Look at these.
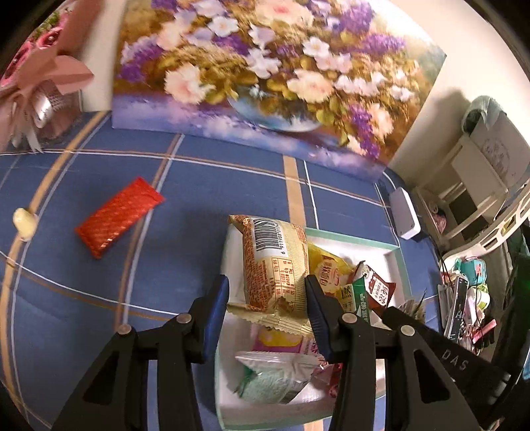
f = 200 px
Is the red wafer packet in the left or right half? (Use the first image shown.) left
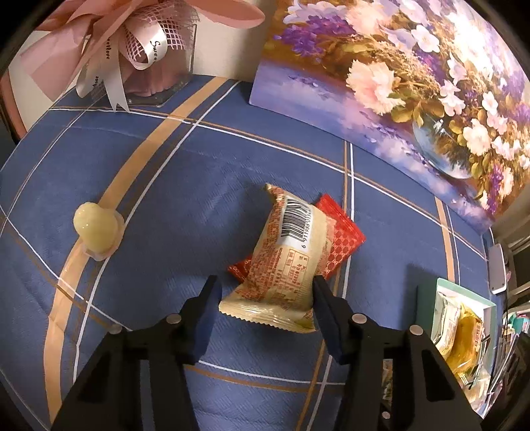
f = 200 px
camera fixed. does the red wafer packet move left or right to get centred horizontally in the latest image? left
